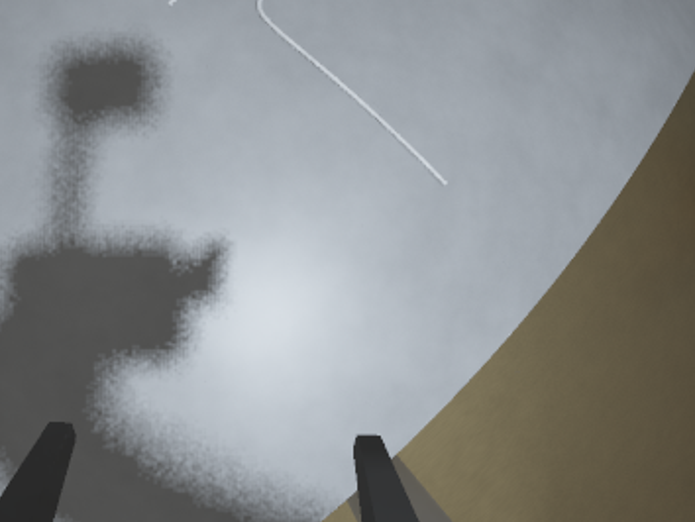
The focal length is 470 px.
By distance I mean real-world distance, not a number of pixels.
How far from point (x=203, y=481) is point (x=40, y=442)?
About 0.275 m.

Along the viewing direction, how far away is point (x=336, y=281)?
About 0.358 m.

Between point (x=116, y=6) and point (x=591, y=65), what's closest to the camera?
Point (x=116, y=6).

